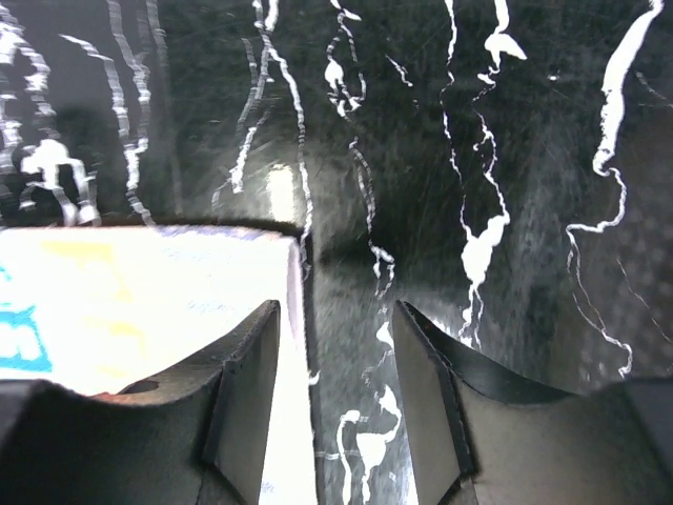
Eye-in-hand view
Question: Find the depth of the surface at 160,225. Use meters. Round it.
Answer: 0.18 m.

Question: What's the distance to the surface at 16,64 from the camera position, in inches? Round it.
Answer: 7 in.

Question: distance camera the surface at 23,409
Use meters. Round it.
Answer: 0.03 m.

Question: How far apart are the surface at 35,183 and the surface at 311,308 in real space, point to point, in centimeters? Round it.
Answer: 14 cm.

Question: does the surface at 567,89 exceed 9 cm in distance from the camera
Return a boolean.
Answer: True

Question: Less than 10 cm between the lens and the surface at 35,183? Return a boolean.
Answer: False

